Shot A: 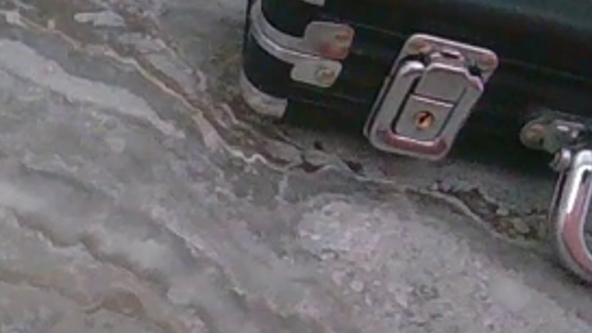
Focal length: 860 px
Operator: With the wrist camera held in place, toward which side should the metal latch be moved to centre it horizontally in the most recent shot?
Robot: Left.
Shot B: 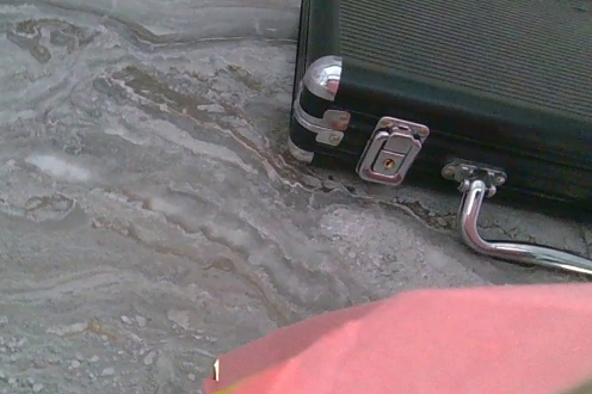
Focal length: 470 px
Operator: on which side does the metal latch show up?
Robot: Right.
